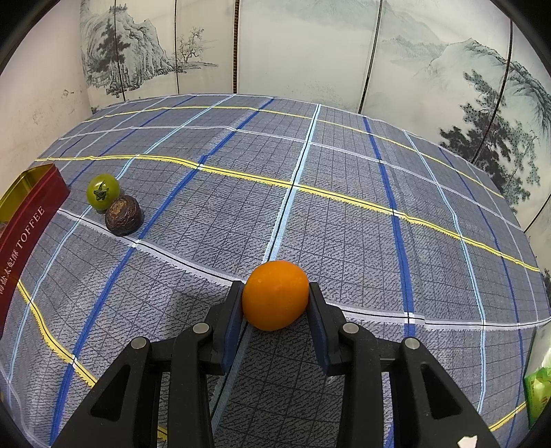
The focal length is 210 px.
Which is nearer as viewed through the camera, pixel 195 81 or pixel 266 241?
pixel 266 241

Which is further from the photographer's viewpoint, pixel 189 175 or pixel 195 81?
pixel 195 81

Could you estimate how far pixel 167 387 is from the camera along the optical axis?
8.4 cm

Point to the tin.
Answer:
(31, 214)

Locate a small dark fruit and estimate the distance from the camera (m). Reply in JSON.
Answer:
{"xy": [123, 214], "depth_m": 0.138}

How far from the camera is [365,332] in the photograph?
7.1 centimetres

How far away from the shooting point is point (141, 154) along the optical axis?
0.231 metres

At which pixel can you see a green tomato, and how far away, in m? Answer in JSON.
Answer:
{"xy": [102, 191], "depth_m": 0.146}

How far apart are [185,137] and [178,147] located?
0.033 metres

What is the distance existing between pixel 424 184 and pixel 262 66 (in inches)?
27.99

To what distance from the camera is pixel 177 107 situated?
1.214 feet

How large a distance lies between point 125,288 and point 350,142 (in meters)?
0.323

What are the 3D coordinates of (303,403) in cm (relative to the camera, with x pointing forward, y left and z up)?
(8.5, -1.6, -9.0)

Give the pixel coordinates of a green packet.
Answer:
(537, 393)

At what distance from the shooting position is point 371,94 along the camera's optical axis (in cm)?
58.1

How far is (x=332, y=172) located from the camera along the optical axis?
0.220 metres

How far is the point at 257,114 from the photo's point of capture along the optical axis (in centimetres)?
32.9

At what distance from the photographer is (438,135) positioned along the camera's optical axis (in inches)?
20.91

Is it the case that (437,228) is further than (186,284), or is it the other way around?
(437,228)

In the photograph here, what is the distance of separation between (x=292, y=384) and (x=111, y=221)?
0.175m

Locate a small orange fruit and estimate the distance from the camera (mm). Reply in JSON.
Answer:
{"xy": [276, 295], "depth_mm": 98}

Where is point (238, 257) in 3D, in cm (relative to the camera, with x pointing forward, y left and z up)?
(14.3, 2.4, -1.7)
